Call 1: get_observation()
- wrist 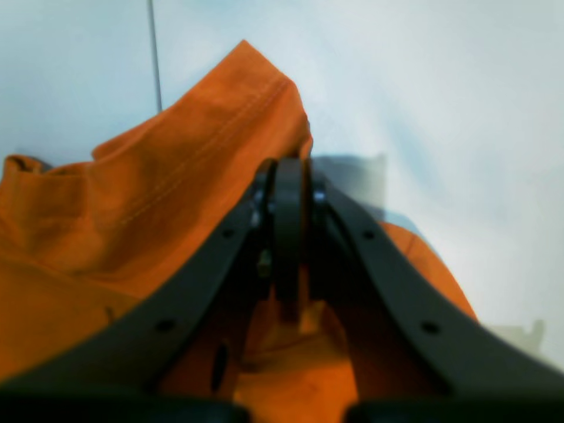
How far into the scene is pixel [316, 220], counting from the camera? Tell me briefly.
I'd estimate 92 mm.
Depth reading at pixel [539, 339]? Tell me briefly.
It's about 125 mm away.
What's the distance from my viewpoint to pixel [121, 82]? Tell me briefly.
Close to 120 mm.
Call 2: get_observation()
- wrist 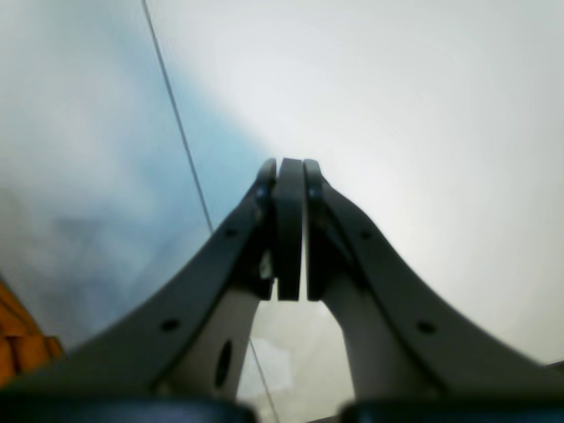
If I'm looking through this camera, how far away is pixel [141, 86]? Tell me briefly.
It's roughly 194 mm from the lens.
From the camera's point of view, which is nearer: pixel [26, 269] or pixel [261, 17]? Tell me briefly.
Pixel [261, 17], by the look of it.
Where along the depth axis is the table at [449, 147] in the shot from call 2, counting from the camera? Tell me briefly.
Somewhere near 190 mm.
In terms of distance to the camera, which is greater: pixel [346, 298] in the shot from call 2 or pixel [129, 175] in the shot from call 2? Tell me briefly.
Pixel [129, 175] in the shot from call 2 is further away.
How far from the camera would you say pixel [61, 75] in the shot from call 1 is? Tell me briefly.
122 mm or so.
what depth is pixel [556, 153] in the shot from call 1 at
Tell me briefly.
The depth is 109 mm.
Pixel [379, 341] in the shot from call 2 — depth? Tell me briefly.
I'd estimate 61 mm.
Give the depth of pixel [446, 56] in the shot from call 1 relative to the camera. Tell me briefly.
About 106 mm from the camera.
